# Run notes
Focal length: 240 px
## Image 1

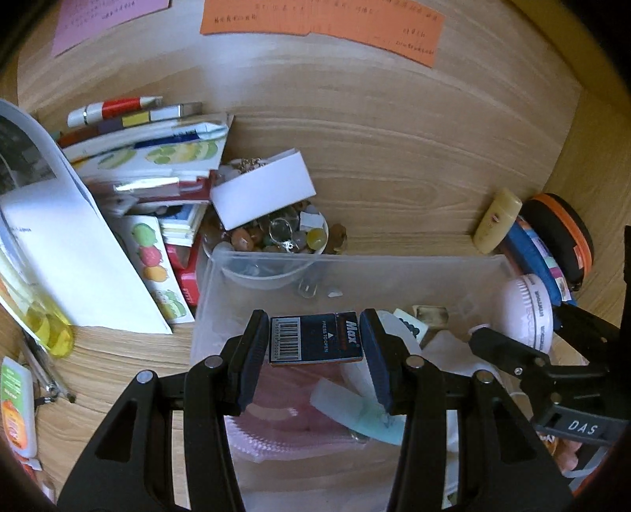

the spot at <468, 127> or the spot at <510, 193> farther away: spot at <510, 193>
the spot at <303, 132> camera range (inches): 8
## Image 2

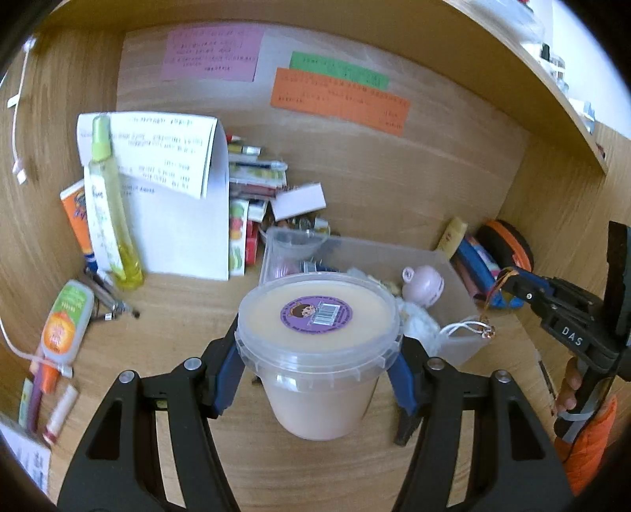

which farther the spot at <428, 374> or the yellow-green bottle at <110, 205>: yellow-green bottle at <110, 205>
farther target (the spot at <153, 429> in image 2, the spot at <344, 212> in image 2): spot at <344, 212> in image 2
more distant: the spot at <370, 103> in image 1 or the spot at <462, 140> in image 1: spot at <462, 140> in image 1
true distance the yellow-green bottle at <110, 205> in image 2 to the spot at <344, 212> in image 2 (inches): 14
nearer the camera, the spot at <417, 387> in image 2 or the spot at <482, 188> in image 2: spot at <417, 387> in image 2
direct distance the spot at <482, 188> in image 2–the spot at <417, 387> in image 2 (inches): 20
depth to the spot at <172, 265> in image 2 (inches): 11
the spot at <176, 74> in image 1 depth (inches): 5
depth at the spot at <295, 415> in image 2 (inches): 3
